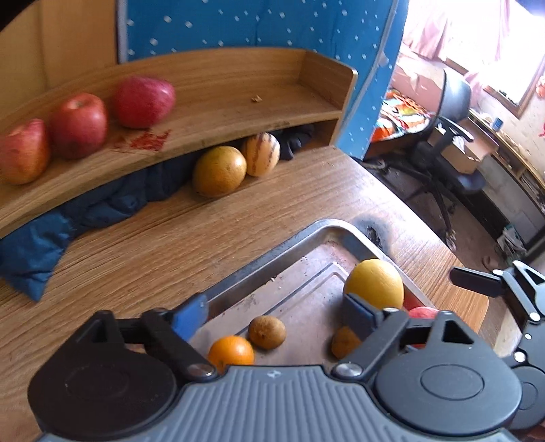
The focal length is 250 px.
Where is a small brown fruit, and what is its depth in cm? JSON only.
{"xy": [265, 330], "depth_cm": 18.3}
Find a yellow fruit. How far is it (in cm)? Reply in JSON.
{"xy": [220, 171], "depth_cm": 25.2}
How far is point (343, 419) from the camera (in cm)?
4.2
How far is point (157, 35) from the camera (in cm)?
20.3
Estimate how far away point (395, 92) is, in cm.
193.3
